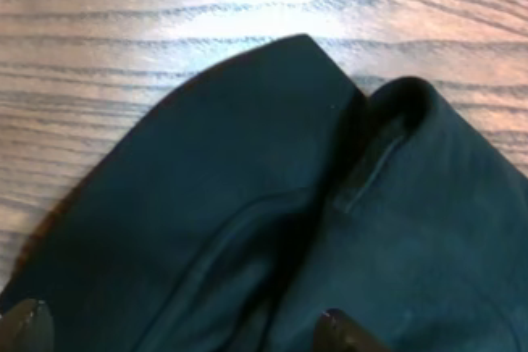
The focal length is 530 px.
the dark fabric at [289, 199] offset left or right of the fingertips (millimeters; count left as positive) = -43
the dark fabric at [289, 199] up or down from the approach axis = down
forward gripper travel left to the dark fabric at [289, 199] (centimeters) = 11
